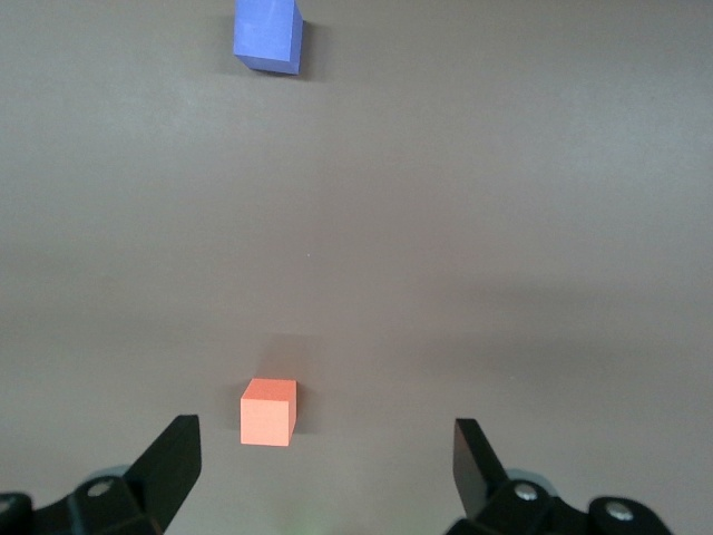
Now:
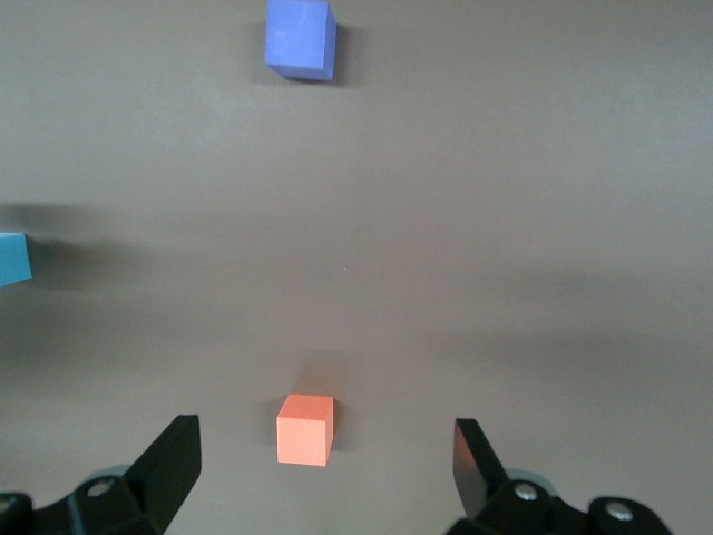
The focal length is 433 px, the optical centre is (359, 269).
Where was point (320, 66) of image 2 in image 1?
[287, 59]
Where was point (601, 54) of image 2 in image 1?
[544, 60]
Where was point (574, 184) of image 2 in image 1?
[521, 179]
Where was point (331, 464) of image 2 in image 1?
[294, 444]
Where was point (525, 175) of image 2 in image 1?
[477, 169]
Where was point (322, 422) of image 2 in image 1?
[285, 403]
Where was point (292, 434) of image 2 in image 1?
[255, 415]
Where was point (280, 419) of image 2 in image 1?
[243, 401]
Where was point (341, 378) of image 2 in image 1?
[304, 361]
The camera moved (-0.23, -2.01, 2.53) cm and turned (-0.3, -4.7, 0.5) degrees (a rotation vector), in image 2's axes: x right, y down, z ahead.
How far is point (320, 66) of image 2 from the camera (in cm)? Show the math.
Same point in image 1: (287, 59)
Lens distortion: small
Corrected for the turn = (287, 59) rotated by (0.3, 4.7, -0.5) degrees = (321, 59)
Shift in y = 59 - 66 = -7 px, too small to triangulate
Depth ≈ 42.3 cm
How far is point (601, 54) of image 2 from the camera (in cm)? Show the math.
Same point in image 1: (544, 60)
Lens distortion: small
Corrected for the turn = (544, 60) rotated by (0.3, 4.7, -0.5) degrees = (586, 47)
Shift in x = 586 - 601 = -15 px
Pixels from centre = 586 - 359 = 227 px
Depth = (focal length * move right - pixels from centre * move ahead) / shift = (433 * (-0.23) - 227 * 2.53) / (-15) = (-99.59 - 574.31) / (-15) = -673.9 / (-15) = 44.9 cm
